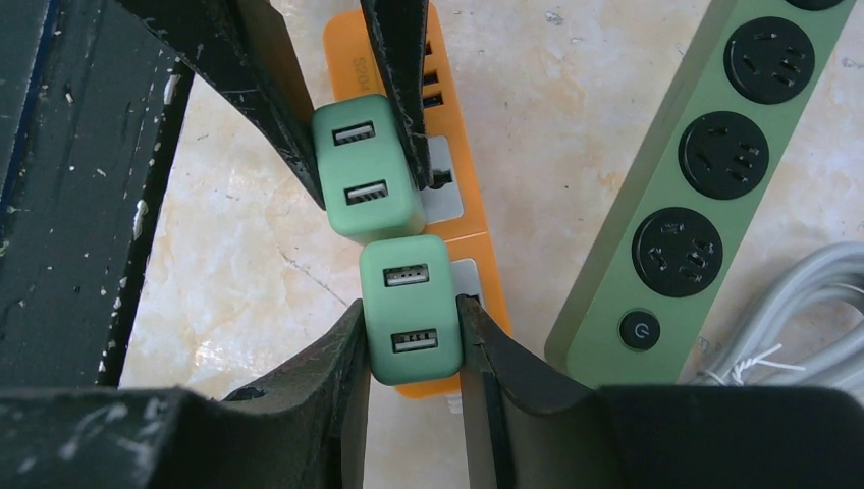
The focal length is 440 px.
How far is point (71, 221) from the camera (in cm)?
20.4
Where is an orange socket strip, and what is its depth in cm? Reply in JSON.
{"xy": [355, 78], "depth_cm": 17.6}
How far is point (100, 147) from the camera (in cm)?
20.6
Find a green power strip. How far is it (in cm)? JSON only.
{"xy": [628, 325], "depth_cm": 17.4}
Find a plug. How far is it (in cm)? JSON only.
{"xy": [373, 203], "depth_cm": 12.5}
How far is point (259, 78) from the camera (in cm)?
10.4
